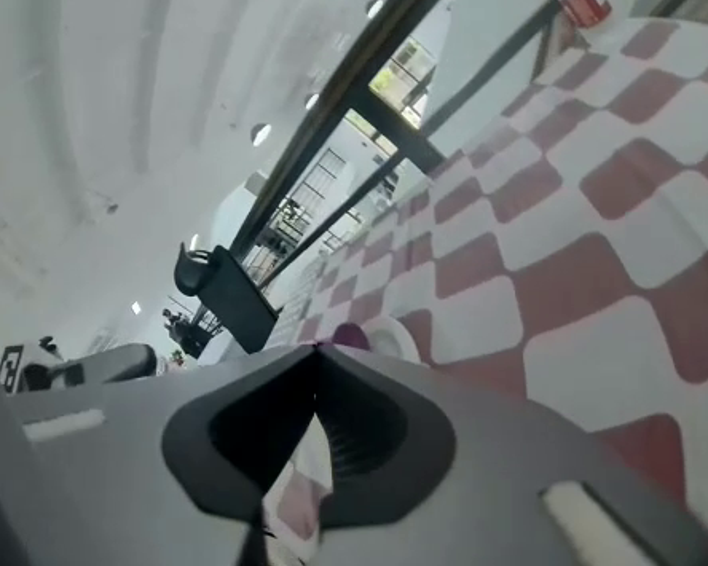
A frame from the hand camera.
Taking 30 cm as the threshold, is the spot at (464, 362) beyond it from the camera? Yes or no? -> no
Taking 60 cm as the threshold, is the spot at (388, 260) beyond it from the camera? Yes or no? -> no
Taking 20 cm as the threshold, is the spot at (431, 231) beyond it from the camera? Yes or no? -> yes
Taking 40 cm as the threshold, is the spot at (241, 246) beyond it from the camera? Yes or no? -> yes
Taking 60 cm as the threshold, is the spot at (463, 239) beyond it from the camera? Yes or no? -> no
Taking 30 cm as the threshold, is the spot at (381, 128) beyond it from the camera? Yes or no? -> yes
